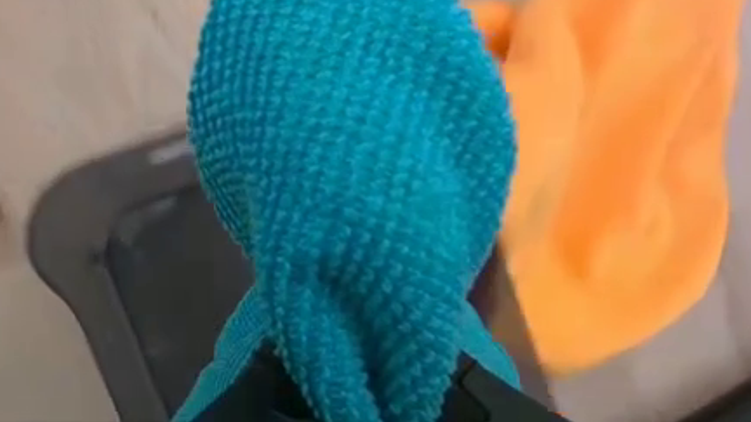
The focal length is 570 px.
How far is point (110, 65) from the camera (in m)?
0.245
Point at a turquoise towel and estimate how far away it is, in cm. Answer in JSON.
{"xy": [353, 125], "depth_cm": 6.0}
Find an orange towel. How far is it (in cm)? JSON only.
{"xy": [616, 44], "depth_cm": 24.5}
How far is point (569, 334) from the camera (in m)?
0.254
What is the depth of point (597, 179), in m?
0.259
